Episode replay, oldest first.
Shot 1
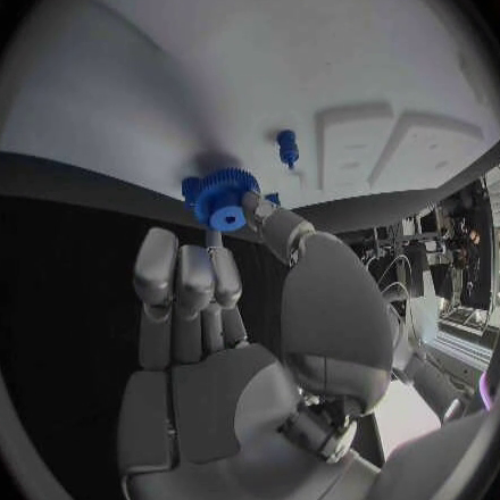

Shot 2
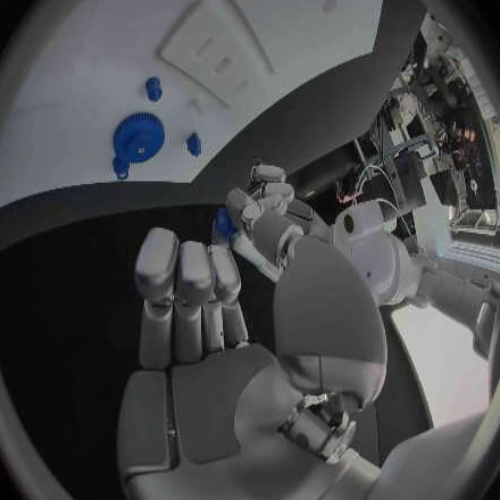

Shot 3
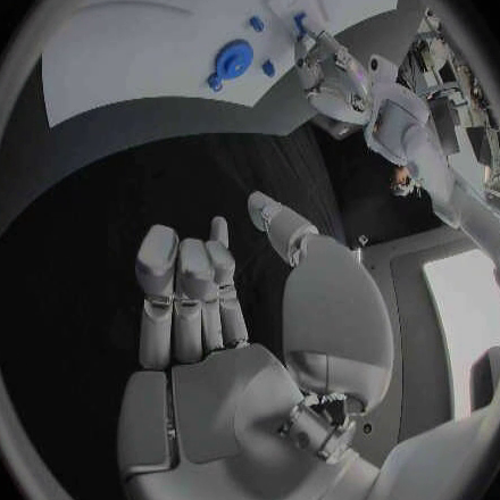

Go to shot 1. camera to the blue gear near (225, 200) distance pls Approx. 11.3 cm.
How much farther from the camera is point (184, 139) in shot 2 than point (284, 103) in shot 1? 11.2 cm.
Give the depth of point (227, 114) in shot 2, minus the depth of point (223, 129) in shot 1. 9.3 cm.
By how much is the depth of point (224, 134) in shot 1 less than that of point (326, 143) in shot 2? 34.6 cm.
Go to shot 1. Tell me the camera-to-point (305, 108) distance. Approx. 7.6 cm.
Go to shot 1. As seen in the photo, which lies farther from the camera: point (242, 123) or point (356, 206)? Point (356, 206).
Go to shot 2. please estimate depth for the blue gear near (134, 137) Approx. 11.8 cm.
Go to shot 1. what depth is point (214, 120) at Approx. 8.1 cm.
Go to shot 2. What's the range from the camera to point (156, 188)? Approx. 25.7 cm.
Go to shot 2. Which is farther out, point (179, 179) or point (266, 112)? Point (179, 179).
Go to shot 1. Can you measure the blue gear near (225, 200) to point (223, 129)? Approx. 4.1 cm.
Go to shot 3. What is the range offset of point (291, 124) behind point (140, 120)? Approx. 42.7 cm.
